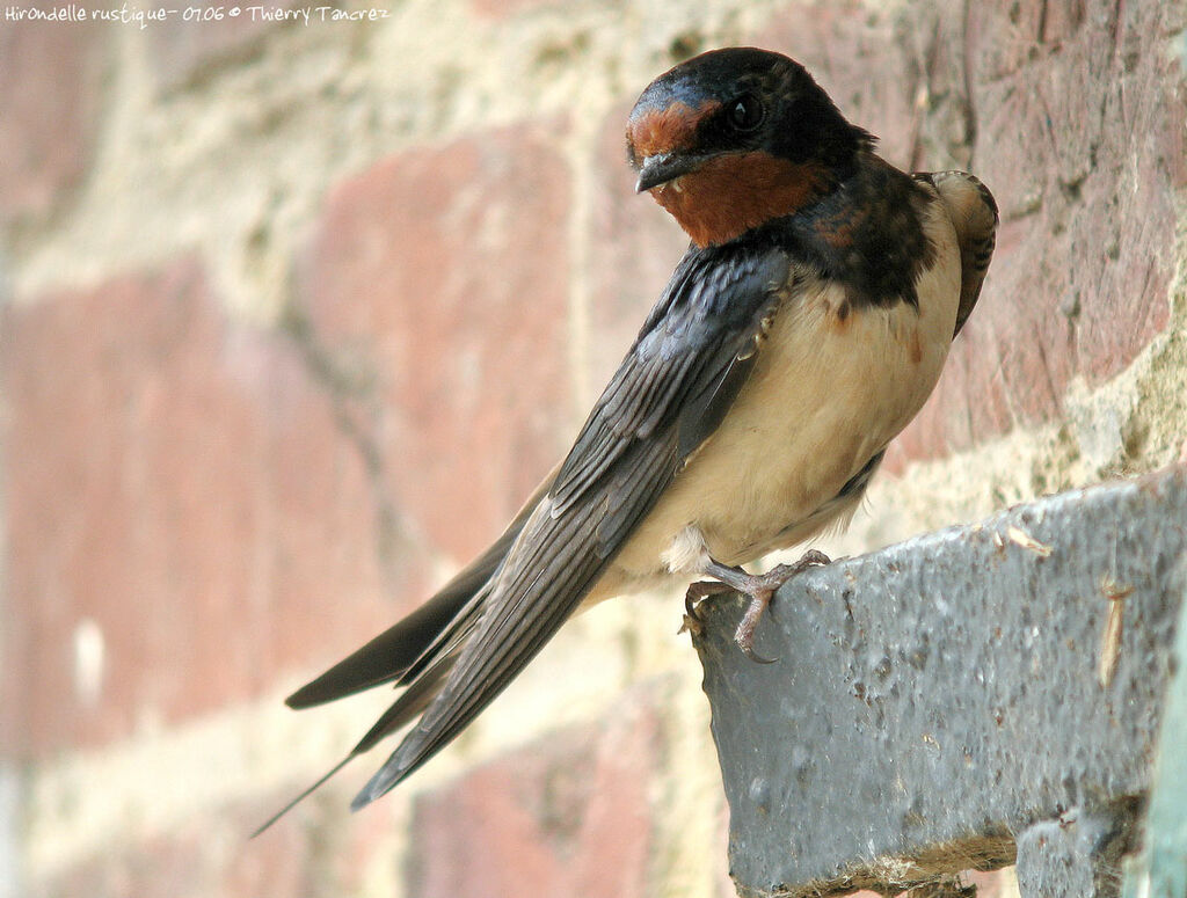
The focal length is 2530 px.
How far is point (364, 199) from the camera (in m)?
0.482
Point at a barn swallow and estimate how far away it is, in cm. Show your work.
Location: (712, 386)
Endpoints: (267, 825), (885, 166)
Span in the image = sqrt((885 - 267)^2 + (825 - 166)^2) = 903 px
True span ≈ 13.5 cm
Depth = focal length * true span / span in the image = 2530 * 13.5 / 903 = 37.8 cm
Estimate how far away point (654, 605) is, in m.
0.427
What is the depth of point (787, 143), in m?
0.381
